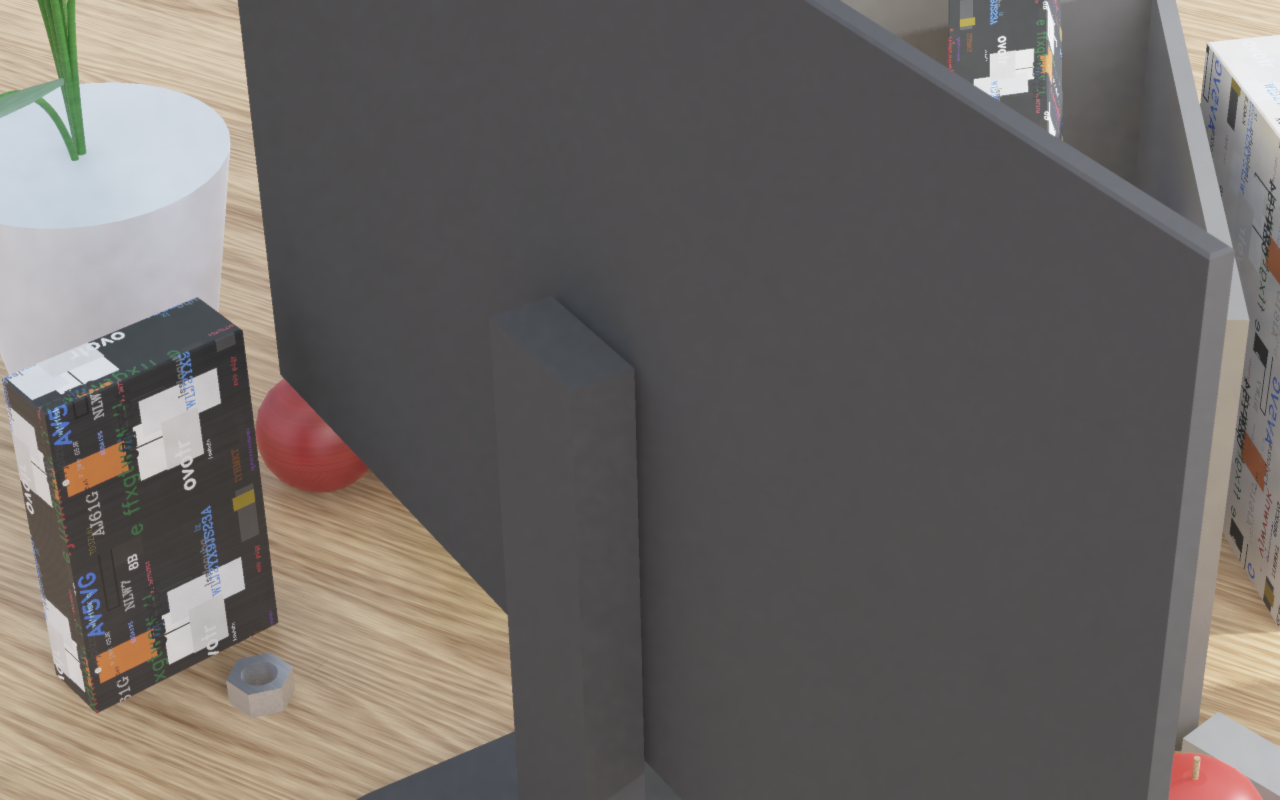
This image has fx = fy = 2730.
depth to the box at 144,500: 116.9 cm
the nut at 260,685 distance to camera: 119.9 cm
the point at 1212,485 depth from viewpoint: 109.2 cm
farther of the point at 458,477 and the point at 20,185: the point at 20,185
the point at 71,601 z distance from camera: 117.4 cm
